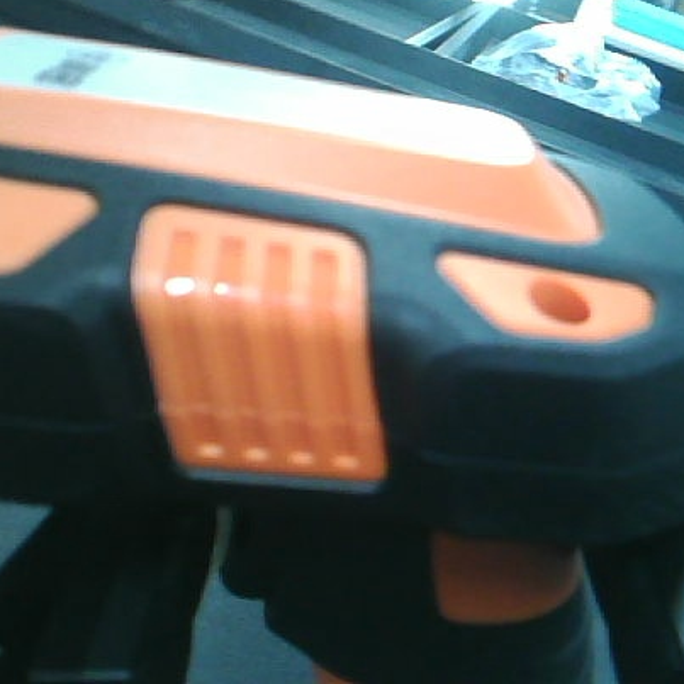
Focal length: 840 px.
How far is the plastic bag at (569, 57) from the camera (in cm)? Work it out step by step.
Actual size ≈ 27.7 cm
Endpoints: (512, 36), (659, 91)
Size in the image = sqrt((659 - 512)^2 + (91 - 36)^2) = 157 px
Depth = focal length * actual size / size in the image = 840 * 27.7 / 157 = 148.2 cm
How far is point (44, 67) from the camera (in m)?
0.090
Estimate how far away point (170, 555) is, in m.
0.094
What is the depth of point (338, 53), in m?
1.018
